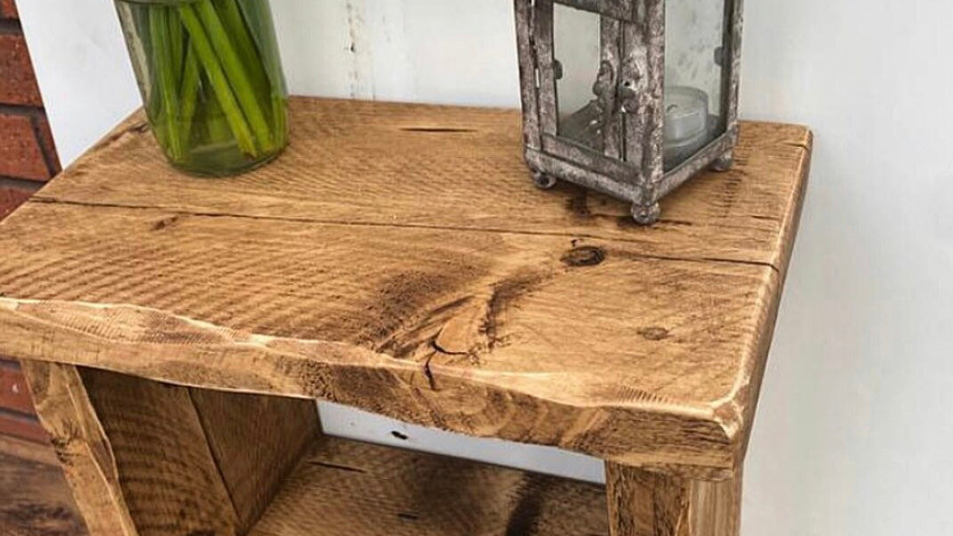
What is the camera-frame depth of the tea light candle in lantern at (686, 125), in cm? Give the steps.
Edge pixels: (672, 85), (672, 165)
Actual span parallel to the image plane ≈ 5.5 cm
Apparent span = 165 - 85 = 80 px
Focal length ≈ 1130 px
Distance = focal length * actual span / apparent span = 1130 * 5.5 / 80 = 77.7 cm
